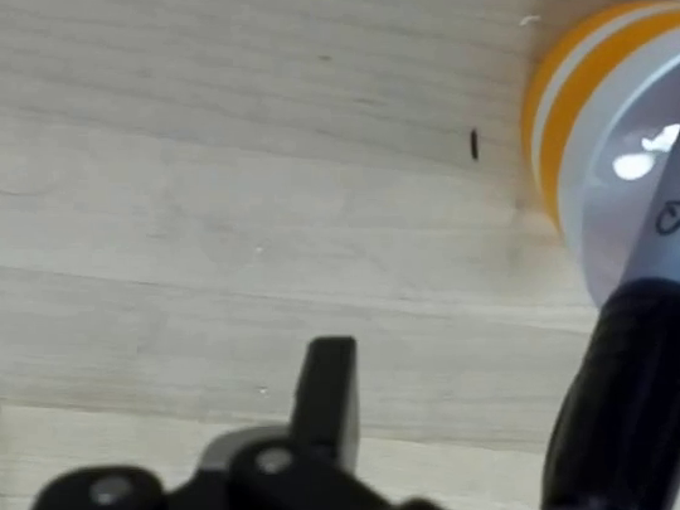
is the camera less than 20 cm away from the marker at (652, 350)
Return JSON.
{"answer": true}
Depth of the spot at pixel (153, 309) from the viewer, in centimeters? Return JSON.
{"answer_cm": 26.7}
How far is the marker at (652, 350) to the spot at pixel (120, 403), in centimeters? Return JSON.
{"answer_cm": 17.3}
